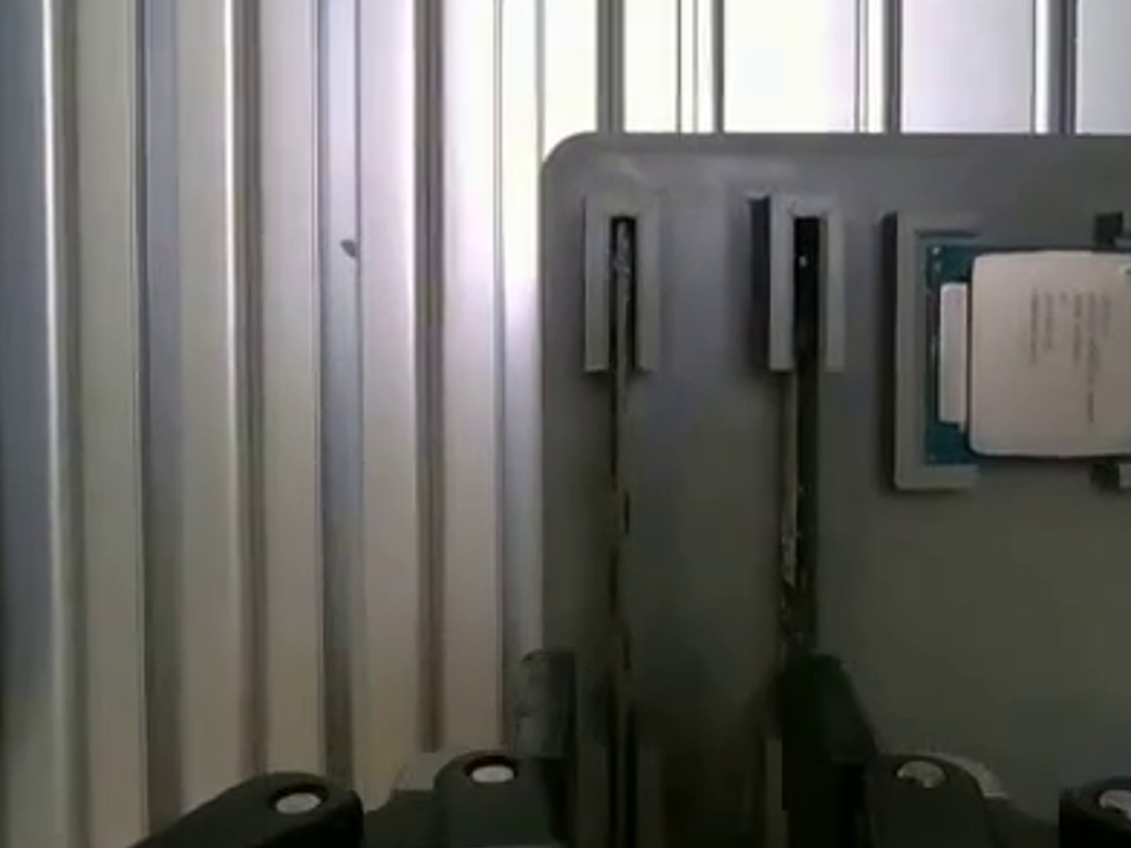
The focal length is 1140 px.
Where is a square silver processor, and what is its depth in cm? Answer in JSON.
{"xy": [1054, 338], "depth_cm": 23.2}
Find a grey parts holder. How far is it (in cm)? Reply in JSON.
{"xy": [1054, 627], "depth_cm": 24.8}
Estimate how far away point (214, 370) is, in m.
0.251
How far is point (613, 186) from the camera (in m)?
0.244
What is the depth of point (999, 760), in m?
0.248
